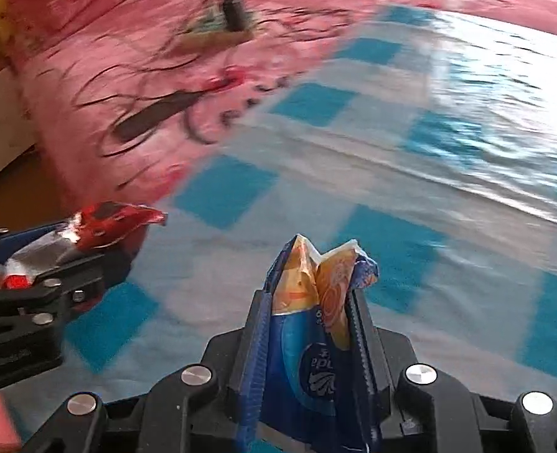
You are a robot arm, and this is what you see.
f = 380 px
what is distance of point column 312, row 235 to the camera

The depth is 21.2 cm.

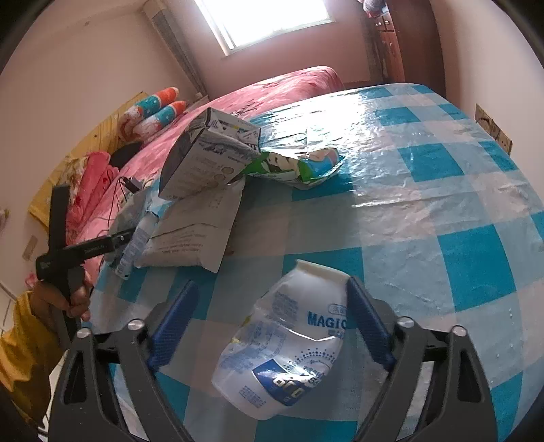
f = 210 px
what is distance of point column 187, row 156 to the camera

The depth is 15.8 cm.

